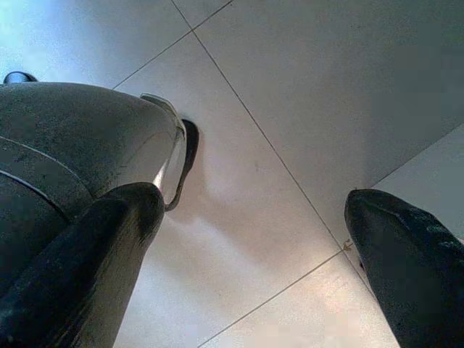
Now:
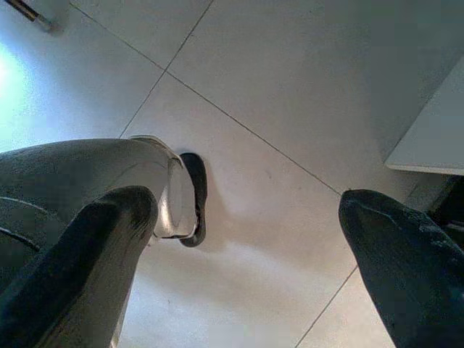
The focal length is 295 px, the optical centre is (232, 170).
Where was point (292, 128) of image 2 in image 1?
[293, 131]
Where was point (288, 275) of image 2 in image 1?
[242, 264]
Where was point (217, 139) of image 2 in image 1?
[219, 116]
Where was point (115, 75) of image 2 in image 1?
[139, 15]
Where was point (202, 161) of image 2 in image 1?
[198, 133]
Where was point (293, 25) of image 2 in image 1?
[330, 33]
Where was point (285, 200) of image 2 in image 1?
[263, 196]
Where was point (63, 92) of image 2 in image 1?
[78, 12]
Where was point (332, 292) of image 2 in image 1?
[275, 291]
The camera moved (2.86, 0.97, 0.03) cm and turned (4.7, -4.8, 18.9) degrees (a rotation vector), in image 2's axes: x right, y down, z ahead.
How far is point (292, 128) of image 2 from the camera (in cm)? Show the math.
Match in image 1: (293, 131)
Lens distortion: small
With the camera's turn undone = (293, 131) rotated by (-4.7, 4.8, -18.9) degrees = (306, 133)
Shift in x = 306 - 292 = 14 px
Pixels from centre = 306 - 232 = 74 px
Depth = (focal length × move right - pixels from centre × move ahead) / shift = (295 × 2.86 - 74 × 0.03) / 14 = (843.7 - 2.22) / 14 = 841.48 / 14 = 60.1 cm
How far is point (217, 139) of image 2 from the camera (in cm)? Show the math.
Match in image 1: (219, 116)
Lens distortion: small
With the camera's turn undone = (219, 116) rotated by (-4.7, 4.8, -18.9) degrees = (231, 143)
Shift in x = 231 - 217 = 14 px
Pixels from centre = 231 - 232 = -1 px
Depth = (focal length × move right - pixels from centre × move ahead) / shift = (295 × 2.86 - (-1) × 0.03) / 14 = (843.7 - (-0.03)) / 14 = 843.73 / 14 = 60.3 cm
